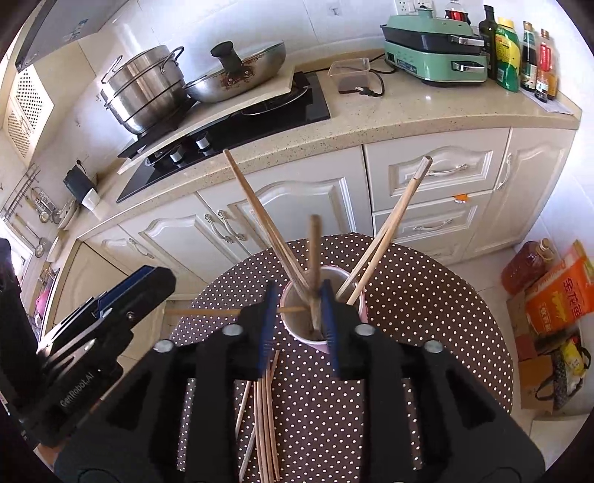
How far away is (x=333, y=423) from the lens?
20.6cm

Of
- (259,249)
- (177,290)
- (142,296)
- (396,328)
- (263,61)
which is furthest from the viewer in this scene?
(177,290)

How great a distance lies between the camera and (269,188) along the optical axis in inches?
20.51

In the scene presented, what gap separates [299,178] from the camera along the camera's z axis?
497mm

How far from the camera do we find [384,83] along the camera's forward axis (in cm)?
49.6

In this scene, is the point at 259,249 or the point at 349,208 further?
the point at 259,249

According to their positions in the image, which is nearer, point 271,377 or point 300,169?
point 271,377

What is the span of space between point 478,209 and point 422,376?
2.401ft

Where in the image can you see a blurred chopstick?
[316,268]

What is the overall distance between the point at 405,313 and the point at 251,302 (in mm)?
232

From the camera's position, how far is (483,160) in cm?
41.7

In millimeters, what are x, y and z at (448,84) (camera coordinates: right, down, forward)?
(379, -368, 403)

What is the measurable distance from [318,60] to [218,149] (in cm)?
57.7

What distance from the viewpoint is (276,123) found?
0.501m

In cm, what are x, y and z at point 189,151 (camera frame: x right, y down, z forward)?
(-31.4, -22.3, 57.5)

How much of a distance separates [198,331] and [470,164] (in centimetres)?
69.2

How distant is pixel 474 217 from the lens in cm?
58.9

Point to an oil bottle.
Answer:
(531, 263)

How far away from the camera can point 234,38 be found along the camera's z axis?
0.630 meters
